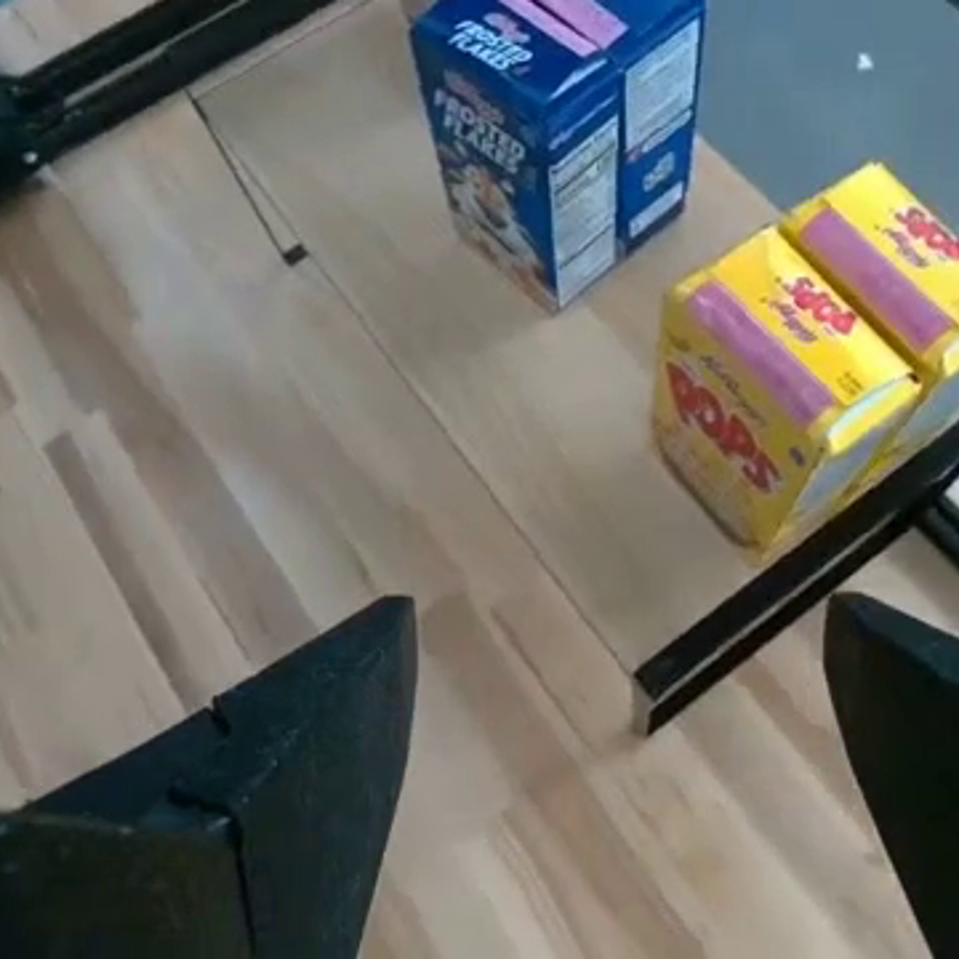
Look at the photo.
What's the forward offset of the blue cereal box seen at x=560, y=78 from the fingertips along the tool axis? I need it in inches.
Still 9.2 in.

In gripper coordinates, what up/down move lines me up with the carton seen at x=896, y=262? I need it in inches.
For the arm to point straight at the carton seen at x=896, y=262, its up/down shift in the end effector's frame is 1.0 in up.

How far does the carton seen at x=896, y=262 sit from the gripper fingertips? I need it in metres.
Around 0.199 m, I'd say.

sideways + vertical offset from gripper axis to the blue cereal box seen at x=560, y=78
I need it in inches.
Move the gripper 0.3 in left and 3.2 in up.

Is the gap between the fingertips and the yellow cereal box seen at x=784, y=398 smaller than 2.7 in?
No

